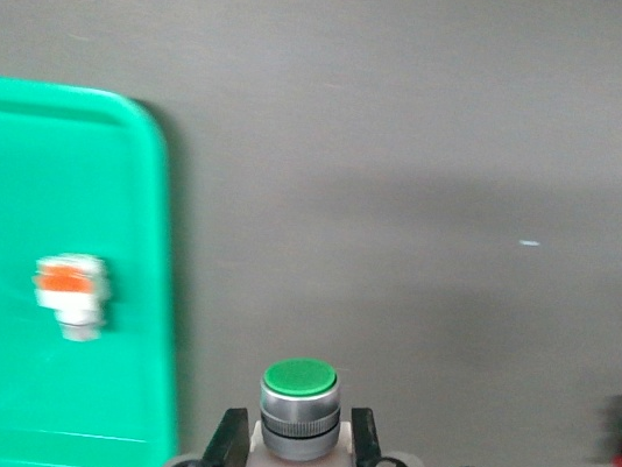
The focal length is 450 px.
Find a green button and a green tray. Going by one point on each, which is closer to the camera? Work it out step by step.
Green button: pixel (297, 376), depth ≈ 14.6 cm
Green tray: pixel (59, 167), depth ≈ 32.4 cm
Comparison: 14.6 < 32.4
Answer: green button
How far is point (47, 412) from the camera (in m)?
0.41
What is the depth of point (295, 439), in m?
0.14
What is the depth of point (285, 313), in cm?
36.7
